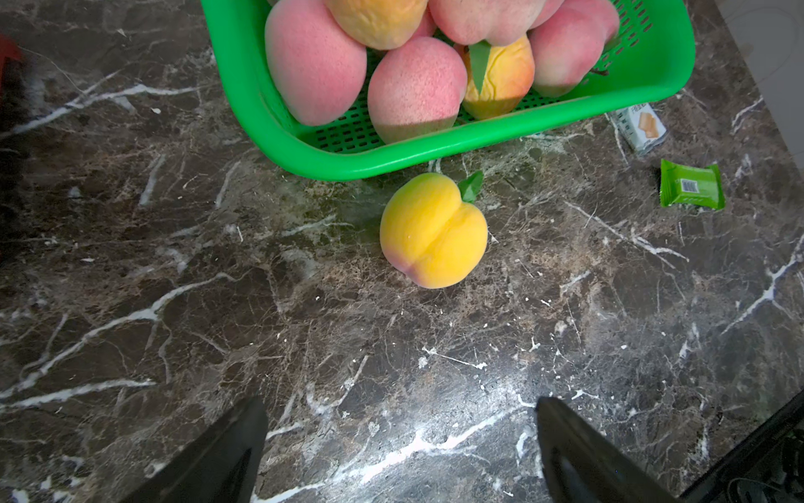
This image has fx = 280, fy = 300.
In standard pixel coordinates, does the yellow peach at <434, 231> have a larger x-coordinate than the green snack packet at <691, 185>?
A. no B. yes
A. no
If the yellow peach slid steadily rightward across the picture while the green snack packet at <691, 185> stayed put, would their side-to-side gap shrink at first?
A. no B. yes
B. yes
